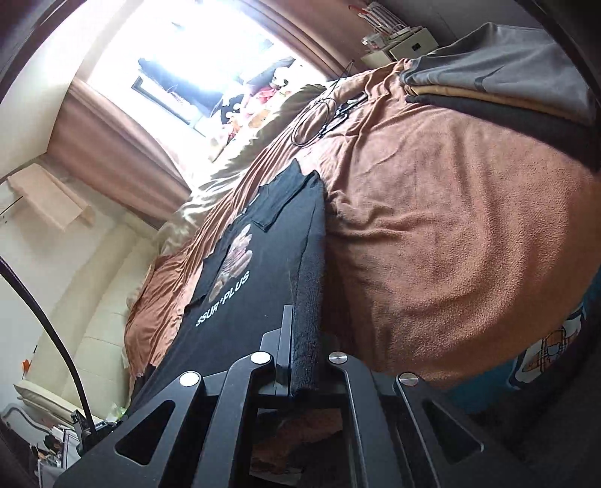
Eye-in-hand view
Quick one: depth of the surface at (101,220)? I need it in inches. 57.8
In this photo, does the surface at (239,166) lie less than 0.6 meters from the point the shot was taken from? no
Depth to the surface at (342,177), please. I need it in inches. 13.6
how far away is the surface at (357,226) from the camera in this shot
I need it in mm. 254
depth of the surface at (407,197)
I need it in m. 0.223
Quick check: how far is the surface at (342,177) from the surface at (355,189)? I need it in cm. 5.1
